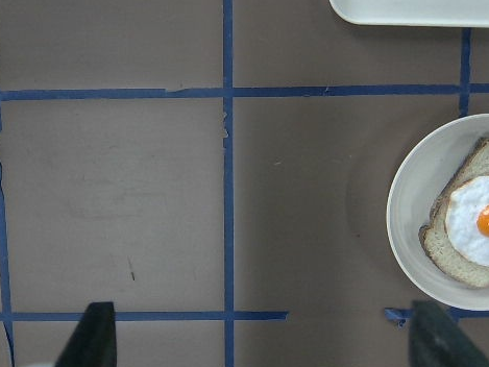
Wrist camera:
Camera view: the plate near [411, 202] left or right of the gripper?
Right
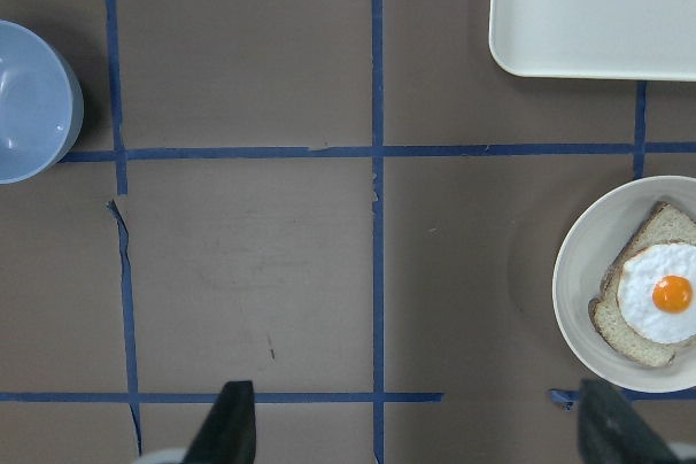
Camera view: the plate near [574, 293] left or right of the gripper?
Right
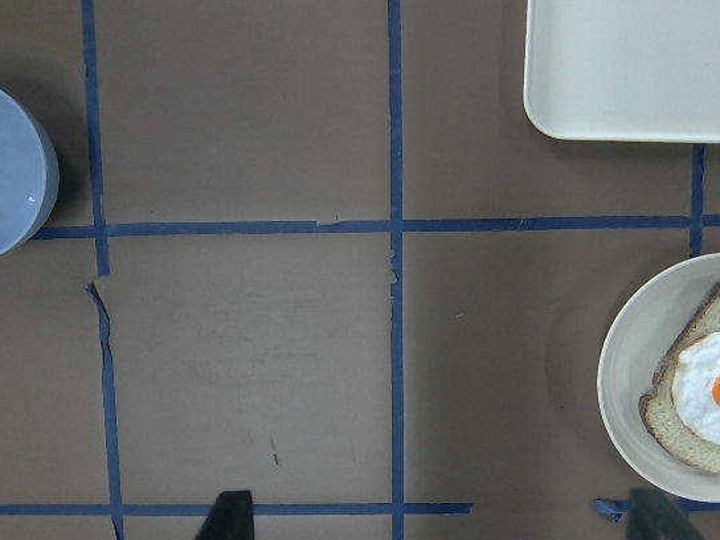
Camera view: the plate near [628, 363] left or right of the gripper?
Right
